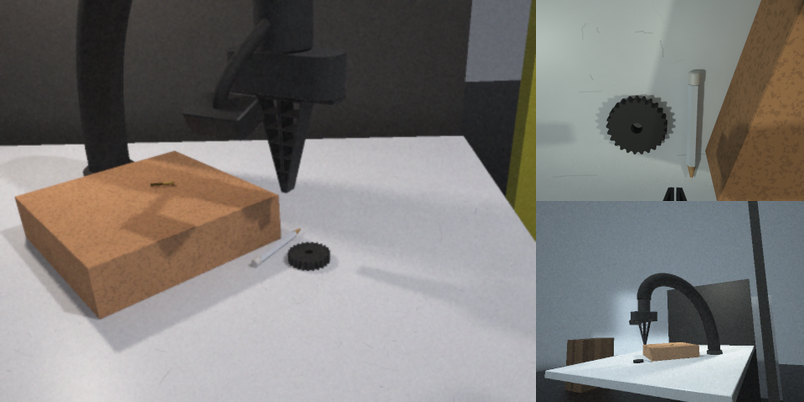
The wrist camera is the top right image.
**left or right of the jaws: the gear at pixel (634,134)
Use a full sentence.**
To bring the tool in line with the gear at pixel (634,134), nudge it left.

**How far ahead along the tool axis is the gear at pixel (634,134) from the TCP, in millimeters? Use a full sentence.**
For the fingertips to be even with the gear at pixel (634,134), the arm must advance 69 millimeters.

